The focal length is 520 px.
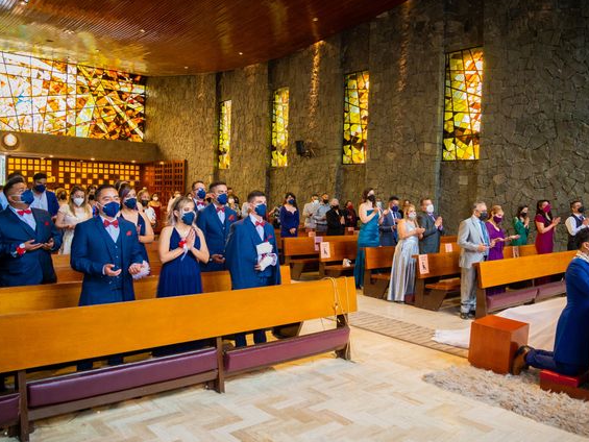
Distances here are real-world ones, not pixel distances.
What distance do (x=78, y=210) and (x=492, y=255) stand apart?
19.9ft

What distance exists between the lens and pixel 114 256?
13.1 ft

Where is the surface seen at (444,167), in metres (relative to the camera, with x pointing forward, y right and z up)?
(12.36, 3.60, 1.29)

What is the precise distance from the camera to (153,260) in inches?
266

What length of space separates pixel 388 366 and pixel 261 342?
47.1 inches

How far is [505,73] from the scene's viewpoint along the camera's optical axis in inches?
431

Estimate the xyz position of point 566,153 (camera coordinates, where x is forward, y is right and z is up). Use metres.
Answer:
(9.98, 5.31, 1.31)

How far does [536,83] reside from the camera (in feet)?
34.3

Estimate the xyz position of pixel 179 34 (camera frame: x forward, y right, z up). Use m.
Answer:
(14.95, -3.27, 5.31)

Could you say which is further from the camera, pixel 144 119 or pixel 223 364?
pixel 144 119

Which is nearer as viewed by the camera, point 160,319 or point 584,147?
point 160,319

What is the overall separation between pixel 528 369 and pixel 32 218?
4515mm

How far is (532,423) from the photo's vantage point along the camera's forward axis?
11.6 feet

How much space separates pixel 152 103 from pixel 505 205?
1680 cm

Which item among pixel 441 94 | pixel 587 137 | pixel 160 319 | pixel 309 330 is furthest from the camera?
pixel 441 94

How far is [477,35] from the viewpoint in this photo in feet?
38.2

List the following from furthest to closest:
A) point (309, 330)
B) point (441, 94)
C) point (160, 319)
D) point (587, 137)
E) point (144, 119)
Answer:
point (144, 119) → point (441, 94) → point (587, 137) → point (309, 330) → point (160, 319)

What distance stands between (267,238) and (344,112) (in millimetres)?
10818

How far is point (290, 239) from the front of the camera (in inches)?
374

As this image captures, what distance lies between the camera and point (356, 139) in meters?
14.8

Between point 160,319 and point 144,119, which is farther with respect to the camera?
point 144,119

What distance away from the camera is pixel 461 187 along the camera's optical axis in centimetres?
1199

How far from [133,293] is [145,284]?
541mm
